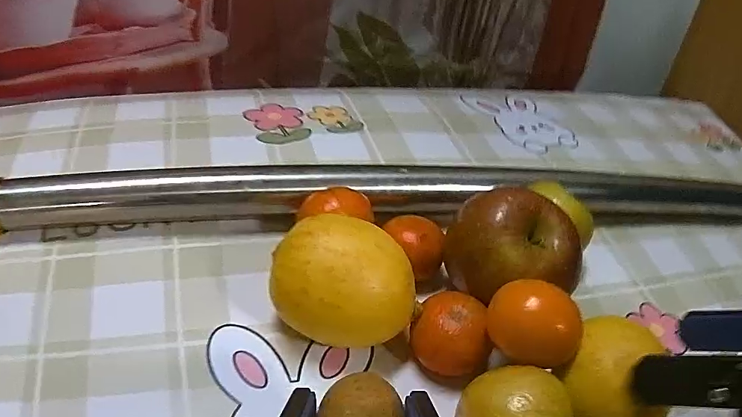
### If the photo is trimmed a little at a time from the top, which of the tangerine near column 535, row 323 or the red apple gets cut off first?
The red apple.

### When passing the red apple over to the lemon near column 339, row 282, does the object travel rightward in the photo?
No.

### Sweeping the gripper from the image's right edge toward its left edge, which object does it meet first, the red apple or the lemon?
The red apple.

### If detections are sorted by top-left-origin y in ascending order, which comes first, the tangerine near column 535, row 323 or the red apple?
The red apple.

